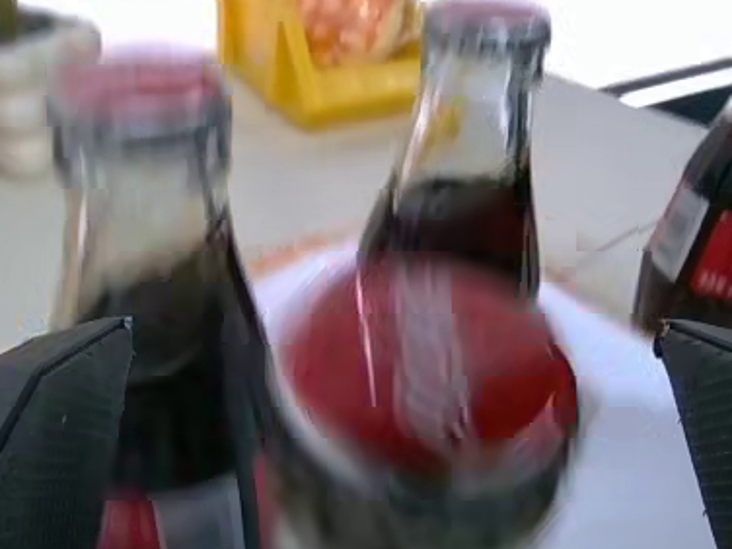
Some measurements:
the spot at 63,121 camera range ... 0.118 m.
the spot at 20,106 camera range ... 0.446 m.
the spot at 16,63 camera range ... 0.437 m.
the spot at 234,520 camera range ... 0.152 m.
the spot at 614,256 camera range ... 0.456 m.
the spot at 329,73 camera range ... 0.546 m.
